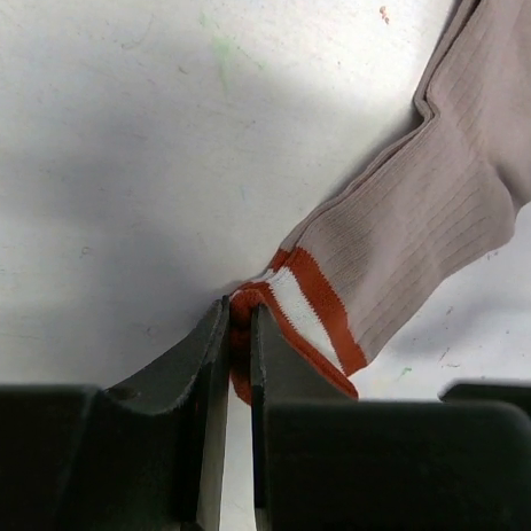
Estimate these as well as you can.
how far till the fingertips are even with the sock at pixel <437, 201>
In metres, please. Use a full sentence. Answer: The fingertips would draw even with the sock at pixel <437, 201> after a forward move of 0.06 m.
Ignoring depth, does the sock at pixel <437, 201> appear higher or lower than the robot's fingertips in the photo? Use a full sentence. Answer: In the photo, the sock at pixel <437, 201> appears higher than the robot's fingertips.
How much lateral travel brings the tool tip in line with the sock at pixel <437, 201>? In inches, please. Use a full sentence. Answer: In the left-right direction, the sock at pixel <437, 201> is displaced from the claw by 3 in right.
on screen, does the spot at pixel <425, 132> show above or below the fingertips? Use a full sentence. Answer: The spot at pixel <425, 132> appears above the fingertips in the picture.
